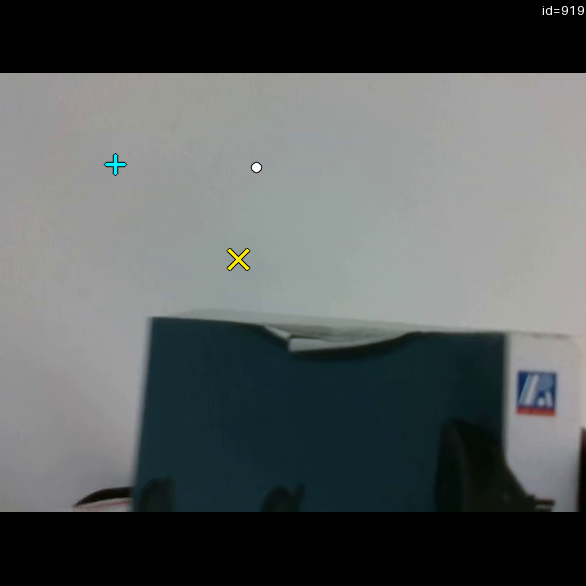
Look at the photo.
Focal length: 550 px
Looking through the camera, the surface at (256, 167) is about 32.7 cm away.
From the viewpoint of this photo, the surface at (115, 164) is 33.6 cm away.
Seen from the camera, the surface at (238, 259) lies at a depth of 32.5 cm.
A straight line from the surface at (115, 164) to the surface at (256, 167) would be 8.6 cm long.
